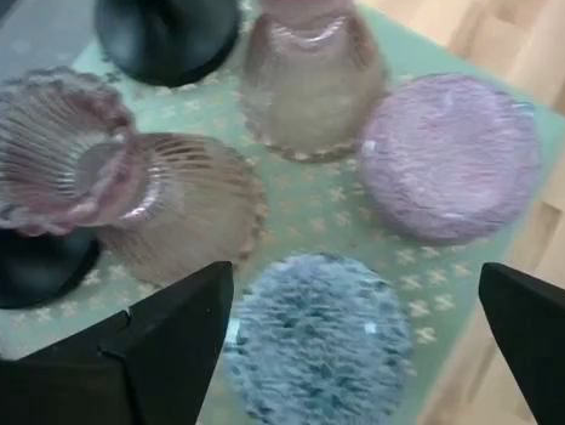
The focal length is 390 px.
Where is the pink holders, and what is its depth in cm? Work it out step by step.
Pixel: (451, 156)
Edges: (359, 159), (538, 159)
Size in pixels = 538 - 359 = 179 px
True size ≈ 6.2 cm
Depth = focal length · true size / size in pixels = 390 · 6.2 / 179 = 13.5 cm
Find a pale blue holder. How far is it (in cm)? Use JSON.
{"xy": [320, 338], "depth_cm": 12.6}
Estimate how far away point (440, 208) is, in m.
0.132
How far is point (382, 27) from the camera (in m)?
0.190
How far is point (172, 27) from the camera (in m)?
0.173
